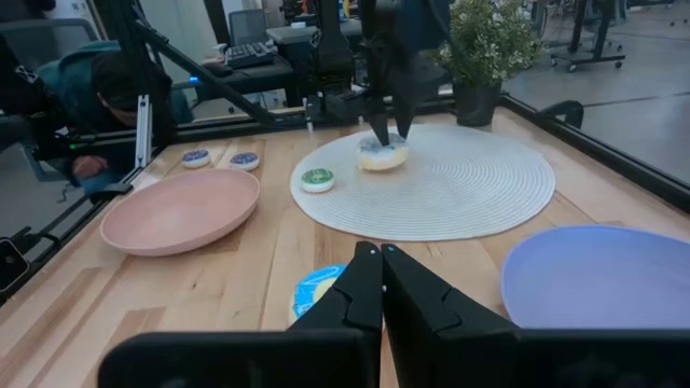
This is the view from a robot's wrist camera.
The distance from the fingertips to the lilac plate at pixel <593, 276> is 28.4 cm.
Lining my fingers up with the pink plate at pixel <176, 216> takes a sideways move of 23.6 cm left.
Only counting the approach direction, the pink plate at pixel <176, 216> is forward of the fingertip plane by 33.2 cm.
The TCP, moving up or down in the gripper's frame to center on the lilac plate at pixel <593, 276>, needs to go 11.4 cm down.
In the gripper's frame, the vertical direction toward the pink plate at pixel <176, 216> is down.
